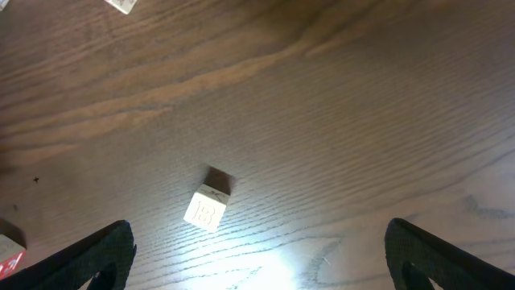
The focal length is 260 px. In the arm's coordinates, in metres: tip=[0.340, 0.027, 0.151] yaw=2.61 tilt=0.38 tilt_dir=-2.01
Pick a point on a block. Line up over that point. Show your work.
Block: at (206, 209)
Going straight down, the gripper lands at: (262, 170)
Gap right in the picture ≈ -0.049 m
Gap up in the picture ≈ -0.030 m
Picture right, in the arm's axes = (cos(yaw), sin(yaw)) = (cos(2.61), sin(2.61)) = (-0.862, 0.507)
Picture up, in the arm's axes = (-sin(yaw), cos(yaw)) = (-0.507, -0.862)
Move = gap right · picture right + gap up · picture up = -0.049 · (-0.862, 0.507) + (-0.030) · (-0.507, -0.862) = (0.057, 0.001) m
Target = tip + move = (0.340, 0.027) + (0.057, 0.001) = (0.397, 0.028) m
Distance to move = √(0.057² + 0.001²) = 0.057 m
Lined up already (within 0.02 m)? 0.057 ≥ 0.02, so no
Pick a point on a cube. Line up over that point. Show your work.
Cube: at (13, 254)
Going straight down, the gripper lands at: (262, 170)
Gap right in the picture ≈ -0.250 m
Gap up in the picture ≈ -0.086 m
Picture right, in the arm's axes = (cos(yaw), sin(yaw)) = (cos(2.61), sin(2.61)) = (-0.862, 0.507)
Picture up, in the arm's axes = (-sin(yaw), cos(yaw)) = (-0.507, -0.862)
Move = gap right · picture right + gap up · picture up = -0.250 · (-0.862, 0.507) + (-0.086) · (-0.507, -0.862) = (0.259, -0.053) m
Target = tip + move = (0.340, 0.027) + (0.259, -0.053) = (0.599, -0.026) m
Distance to move = √(0.259² + (-0.053)²) = 0.264 m
Lined up already (within 0.02 m)? 0.264 ≥ 0.02, so no
